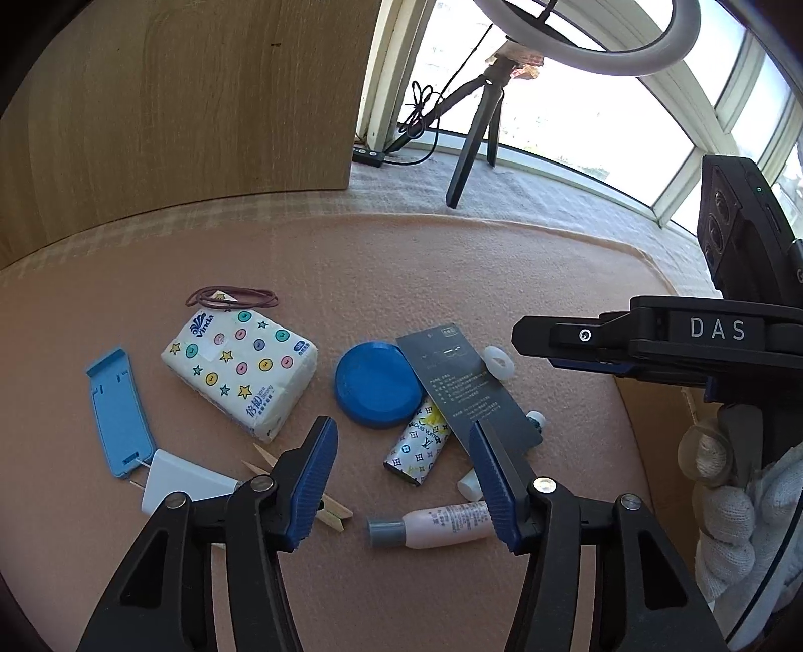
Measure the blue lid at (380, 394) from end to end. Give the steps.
Actual size ≈ 5.0 cm
Endpoints: (351, 349), (399, 424)
Apparent size = √((399 - 351)² + (424 - 349)²) = 89 px
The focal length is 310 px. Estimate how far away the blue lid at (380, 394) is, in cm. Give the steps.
Depth = focal length · actual size / apparent size = 310 · 5.0 / 89 = 17.4 cm
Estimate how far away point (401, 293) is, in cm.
22.3
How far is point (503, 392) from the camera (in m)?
0.183
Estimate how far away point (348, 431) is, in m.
0.161
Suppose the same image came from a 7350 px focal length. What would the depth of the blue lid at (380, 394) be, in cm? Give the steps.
Depth = focal length · actual size / apparent size = 7350 · 5.0 / 89 = 412.9 cm
